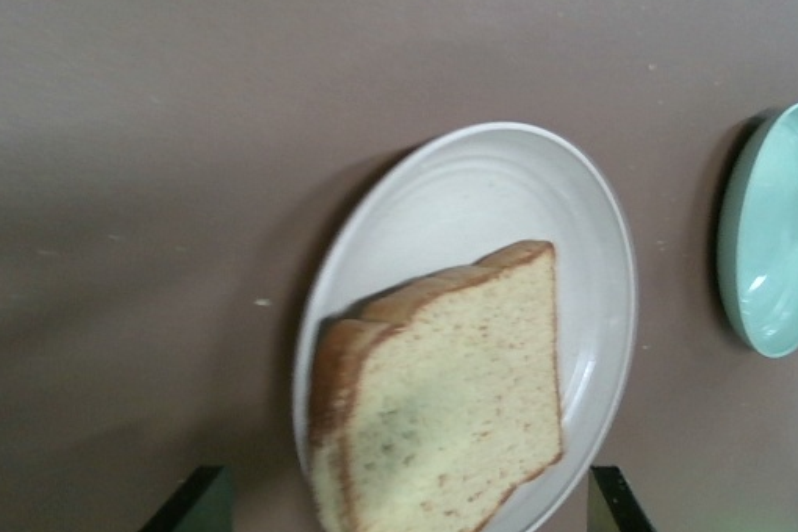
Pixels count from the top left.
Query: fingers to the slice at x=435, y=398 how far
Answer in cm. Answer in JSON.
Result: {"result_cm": 7.4}
